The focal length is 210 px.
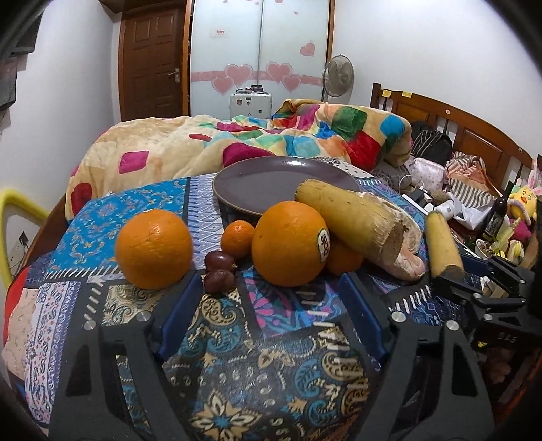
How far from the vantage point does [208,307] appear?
0.134 metres

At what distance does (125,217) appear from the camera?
0.224m

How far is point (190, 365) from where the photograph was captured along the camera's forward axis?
0.313 feet

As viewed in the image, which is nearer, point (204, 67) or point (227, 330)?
point (227, 330)

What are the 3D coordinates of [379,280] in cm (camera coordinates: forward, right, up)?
(15.5, 9.2, -5.3)

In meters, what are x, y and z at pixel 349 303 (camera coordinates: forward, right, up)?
(0.095, 0.040, -0.043)

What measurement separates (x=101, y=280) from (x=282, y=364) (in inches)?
6.74

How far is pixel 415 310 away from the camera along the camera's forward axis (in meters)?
0.125

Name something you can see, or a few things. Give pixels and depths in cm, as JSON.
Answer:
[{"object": "cut yellow stalk", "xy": [352, 224], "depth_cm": 12.6}, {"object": "purple plate", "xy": [264, 190], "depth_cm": 27.9}, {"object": "stickered orange", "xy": [288, 247], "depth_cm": 12.7}, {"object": "small tangerine", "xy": [237, 239], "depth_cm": 16.3}, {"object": "large orange", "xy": [154, 249], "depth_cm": 12.1}]

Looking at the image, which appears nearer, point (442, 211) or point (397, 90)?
point (442, 211)

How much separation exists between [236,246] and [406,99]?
163.8 cm

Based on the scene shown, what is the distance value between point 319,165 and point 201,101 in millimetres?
1911

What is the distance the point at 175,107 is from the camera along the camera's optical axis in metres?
2.098

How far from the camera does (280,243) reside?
0.130m

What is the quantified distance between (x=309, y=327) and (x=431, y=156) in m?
1.138

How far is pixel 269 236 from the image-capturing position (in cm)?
13.5

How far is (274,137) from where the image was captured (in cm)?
62.2

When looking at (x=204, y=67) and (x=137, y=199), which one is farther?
(x=204, y=67)
